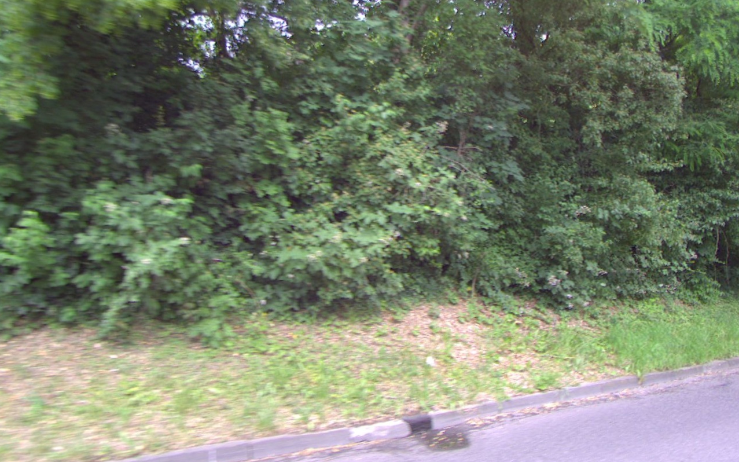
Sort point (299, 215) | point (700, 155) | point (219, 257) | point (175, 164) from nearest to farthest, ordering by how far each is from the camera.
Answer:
point (175, 164) → point (219, 257) → point (299, 215) → point (700, 155)

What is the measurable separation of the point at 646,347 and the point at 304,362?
5.62 meters

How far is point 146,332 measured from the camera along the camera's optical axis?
571 centimetres

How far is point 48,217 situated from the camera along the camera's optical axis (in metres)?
5.42

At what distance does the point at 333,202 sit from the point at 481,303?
129 inches

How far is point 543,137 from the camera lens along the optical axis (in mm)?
11077

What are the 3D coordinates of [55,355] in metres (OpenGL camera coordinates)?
(-2.90, -1.10, -4.93)

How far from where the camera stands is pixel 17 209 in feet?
16.8

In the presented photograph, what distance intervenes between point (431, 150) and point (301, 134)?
187cm

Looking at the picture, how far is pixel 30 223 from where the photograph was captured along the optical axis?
15.1 ft

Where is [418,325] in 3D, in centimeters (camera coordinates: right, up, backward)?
(67, -126, -798)

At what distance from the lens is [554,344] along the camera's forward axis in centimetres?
850

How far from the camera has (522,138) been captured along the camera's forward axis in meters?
11.0

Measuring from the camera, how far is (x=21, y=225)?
4581 millimetres

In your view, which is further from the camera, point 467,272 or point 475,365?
point 467,272

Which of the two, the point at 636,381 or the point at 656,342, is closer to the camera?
the point at 636,381

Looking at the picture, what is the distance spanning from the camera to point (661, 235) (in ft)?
42.3

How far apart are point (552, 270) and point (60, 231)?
7.82 meters

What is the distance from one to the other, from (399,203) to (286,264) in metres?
2.05

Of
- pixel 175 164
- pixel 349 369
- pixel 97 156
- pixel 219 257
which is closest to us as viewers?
pixel 97 156

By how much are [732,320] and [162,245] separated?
11.9 meters

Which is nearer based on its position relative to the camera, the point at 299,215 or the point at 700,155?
the point at 299,215

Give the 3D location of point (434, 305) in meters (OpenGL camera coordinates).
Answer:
(0.97, -1.10, -8.79)
